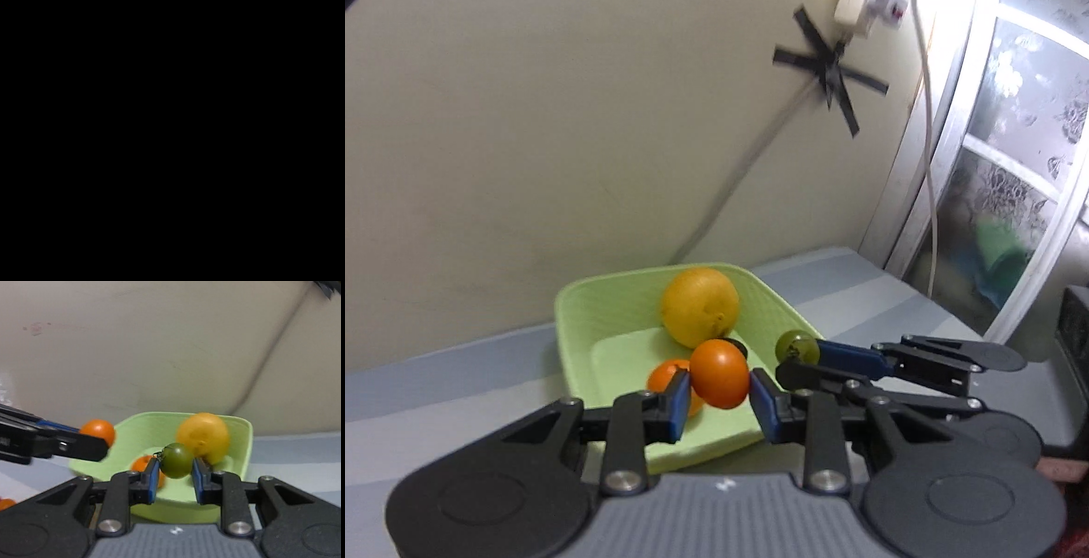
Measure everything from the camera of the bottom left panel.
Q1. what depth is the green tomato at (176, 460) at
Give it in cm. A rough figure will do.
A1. 13

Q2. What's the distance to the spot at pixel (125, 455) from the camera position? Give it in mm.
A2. 277

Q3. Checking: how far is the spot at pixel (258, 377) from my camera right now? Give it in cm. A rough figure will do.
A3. 27

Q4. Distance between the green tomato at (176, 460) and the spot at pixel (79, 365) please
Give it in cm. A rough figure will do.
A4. 28

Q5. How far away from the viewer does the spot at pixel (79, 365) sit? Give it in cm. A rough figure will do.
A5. 34

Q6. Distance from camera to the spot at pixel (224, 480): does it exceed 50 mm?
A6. Yep.

